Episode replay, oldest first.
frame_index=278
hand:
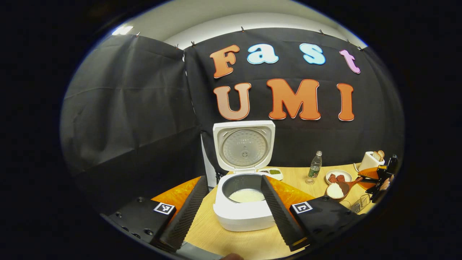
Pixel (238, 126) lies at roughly 0.428 metres from the camera.
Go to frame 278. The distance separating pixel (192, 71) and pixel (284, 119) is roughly 1.019 metres.
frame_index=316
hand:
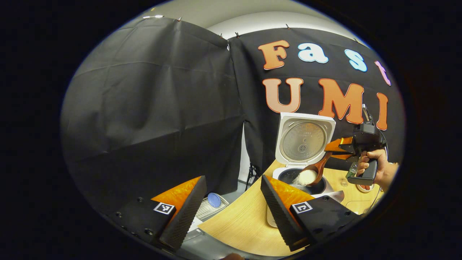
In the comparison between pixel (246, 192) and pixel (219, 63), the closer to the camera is pixel (246, 192).
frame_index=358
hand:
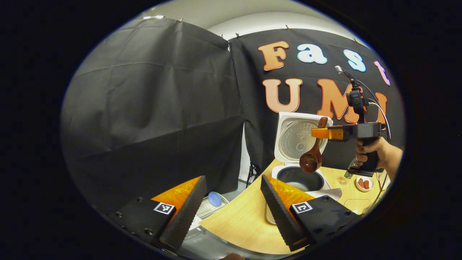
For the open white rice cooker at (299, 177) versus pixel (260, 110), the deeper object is pixel (260, 110).
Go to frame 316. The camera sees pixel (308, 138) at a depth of 0.401 metres.
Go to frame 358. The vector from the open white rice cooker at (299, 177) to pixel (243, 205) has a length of 0.307 metres.
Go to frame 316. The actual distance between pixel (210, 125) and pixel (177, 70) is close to 0.435 metres.
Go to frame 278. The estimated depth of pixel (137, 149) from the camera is 0.467 metres.
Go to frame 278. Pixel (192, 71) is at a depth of 0.999 metres.
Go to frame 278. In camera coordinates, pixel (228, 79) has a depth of 0.872 metres.
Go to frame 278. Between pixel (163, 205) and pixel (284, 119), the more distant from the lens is pixel (284, 119).
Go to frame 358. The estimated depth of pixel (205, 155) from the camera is 0.740 metres.
